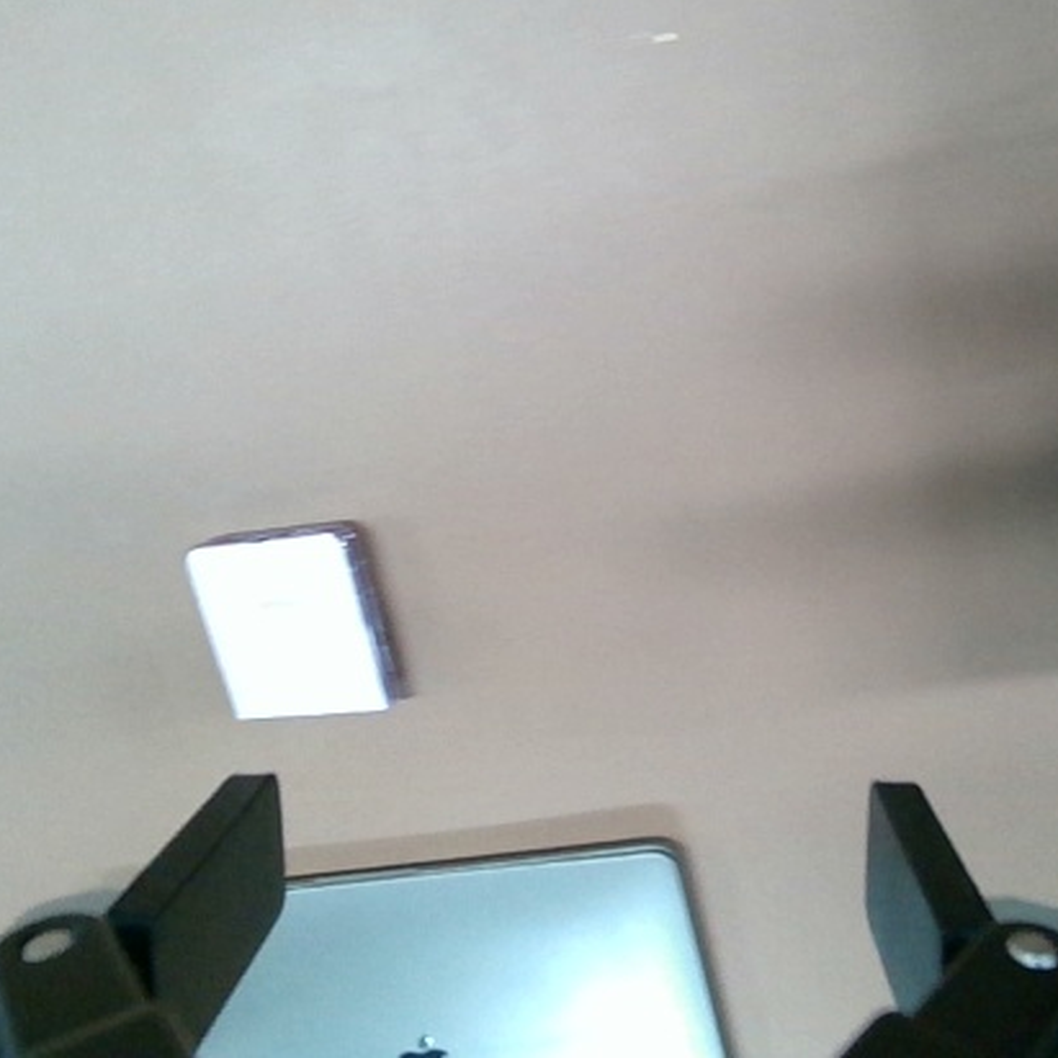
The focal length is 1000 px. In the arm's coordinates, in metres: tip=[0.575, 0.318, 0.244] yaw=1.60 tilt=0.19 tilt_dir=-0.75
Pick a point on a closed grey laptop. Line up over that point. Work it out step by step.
Closed grey laptop: pixel (467, 956)
Where the gripper would land: (698, 439)
Error right in the picture ≈ -0.113 m
Error up in the picture ≈ -0.259 m
Picture right, in the arm's axes = (cos(yaw), sin(yaw)) = (cos(1.60), sin(1.60)) = (-0.029, 1.000)
Picture up, in the arm's axes = (-sin(yaw), cos(yaw)) = (-1.000, -0.029)
Move = error right × picture right + error up × picture up = -0.113 × (-0.029, 1.000) + (-0.259) × (-1.000, -0.029) = (0.262, -0.105) m
Goal = tip + move = (0.575, 0.318) + (0.262, -0.105) = (0.837, 0.213) m
Distance to move = √(0.262² + (-0.105)²) = 0.282 m
Lined up to begin with (within 0.02 m)? 0.282 ≥ 0.02, so no
